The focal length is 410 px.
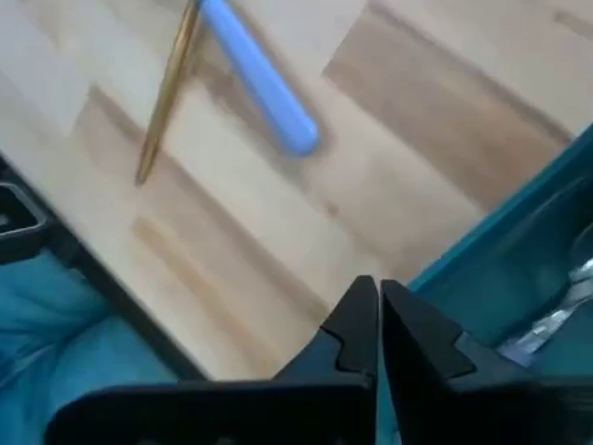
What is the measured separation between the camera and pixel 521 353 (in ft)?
0.518

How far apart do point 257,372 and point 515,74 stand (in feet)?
0.641

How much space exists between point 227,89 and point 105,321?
41.4 cm

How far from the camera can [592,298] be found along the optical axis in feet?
0.480

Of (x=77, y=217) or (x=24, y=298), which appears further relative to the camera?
(x=24, y=298)

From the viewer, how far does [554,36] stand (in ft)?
0.461

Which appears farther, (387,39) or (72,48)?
(72,48)

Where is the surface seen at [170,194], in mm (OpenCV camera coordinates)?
(-70, -16, 243)

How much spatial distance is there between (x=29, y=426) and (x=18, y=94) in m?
0.396

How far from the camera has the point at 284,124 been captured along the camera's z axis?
0.185 m

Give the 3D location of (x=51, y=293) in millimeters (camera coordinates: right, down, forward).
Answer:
(-279, 82, 507)

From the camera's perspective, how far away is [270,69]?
0.189m

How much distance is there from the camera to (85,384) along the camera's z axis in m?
0.503

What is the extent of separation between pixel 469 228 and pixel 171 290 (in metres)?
0.174

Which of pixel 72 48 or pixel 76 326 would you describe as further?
pixel 76 326

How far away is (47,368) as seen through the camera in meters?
0.520

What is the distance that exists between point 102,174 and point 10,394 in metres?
0.393

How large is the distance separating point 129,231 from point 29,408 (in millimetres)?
378

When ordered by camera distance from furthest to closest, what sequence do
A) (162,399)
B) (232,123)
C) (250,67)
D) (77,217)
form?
(77,217) > (232,123) > (250,67) > (162,399)

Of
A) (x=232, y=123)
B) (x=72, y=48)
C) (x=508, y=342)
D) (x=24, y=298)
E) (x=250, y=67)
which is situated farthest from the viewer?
(x=24, y=298)

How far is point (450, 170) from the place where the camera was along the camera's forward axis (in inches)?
6.56

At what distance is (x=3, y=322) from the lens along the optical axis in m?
0.524

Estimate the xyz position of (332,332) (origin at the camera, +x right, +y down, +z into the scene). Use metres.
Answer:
(0.007, 0.019, 0.072)
